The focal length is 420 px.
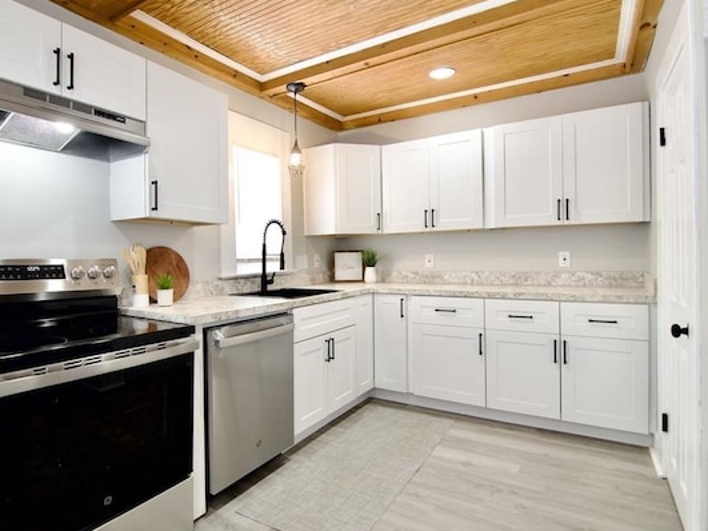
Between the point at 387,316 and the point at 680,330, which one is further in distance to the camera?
the point at 387,316

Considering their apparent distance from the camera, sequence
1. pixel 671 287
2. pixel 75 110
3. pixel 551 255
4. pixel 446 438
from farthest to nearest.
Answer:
pixel 551 255, pixel 446 438, pixel 671 287, pixel 75 110

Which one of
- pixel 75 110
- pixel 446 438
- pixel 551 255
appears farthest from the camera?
pixel 551 255

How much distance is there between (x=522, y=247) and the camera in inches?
135

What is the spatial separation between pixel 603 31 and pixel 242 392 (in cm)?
294

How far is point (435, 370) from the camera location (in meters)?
3.20

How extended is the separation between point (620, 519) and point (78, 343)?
7.83ft

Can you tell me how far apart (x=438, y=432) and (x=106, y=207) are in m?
2.47

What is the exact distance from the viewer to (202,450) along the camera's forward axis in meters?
1.92

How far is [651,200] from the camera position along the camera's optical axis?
9.16 ft

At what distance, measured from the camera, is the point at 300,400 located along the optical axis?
2565 millimetres

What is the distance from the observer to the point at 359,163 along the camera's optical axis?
3719 mm

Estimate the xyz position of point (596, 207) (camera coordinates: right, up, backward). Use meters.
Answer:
(1.66, 0.40, -2.94)

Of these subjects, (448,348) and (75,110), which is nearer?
(75,110)

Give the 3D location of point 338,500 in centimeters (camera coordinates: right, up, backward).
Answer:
(-8, -116, -207)

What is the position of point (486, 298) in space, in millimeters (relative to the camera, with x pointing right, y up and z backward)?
(926, -230, -3005)

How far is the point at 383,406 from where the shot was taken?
337 cm

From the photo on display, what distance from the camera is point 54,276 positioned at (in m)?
1.87

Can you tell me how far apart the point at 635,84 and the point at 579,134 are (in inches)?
23.9

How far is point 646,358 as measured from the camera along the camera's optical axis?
2581 millimetres

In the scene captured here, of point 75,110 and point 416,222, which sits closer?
point 75,110

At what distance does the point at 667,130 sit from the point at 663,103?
209 mm

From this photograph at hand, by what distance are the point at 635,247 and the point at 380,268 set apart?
2020 mm
